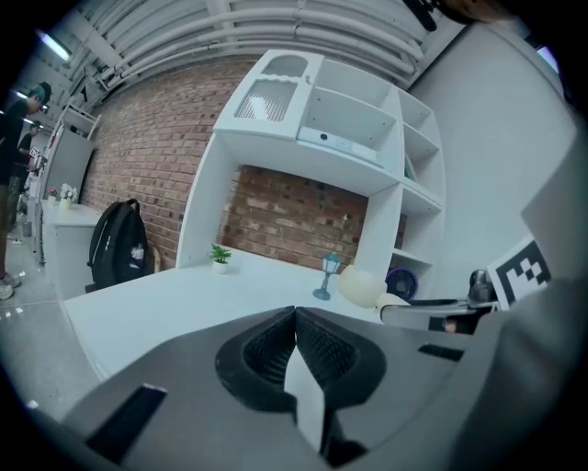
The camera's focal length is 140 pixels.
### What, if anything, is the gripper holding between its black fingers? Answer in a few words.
Nothing that can be seen

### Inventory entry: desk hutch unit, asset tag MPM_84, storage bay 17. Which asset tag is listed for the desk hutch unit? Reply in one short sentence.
The desk hutch unit's asset tag is MPM_84.

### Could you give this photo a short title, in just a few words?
White desk against a brick wall

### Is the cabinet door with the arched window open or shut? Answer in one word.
Shut

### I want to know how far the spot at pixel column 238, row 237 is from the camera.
Estimated at 713 millimetres.

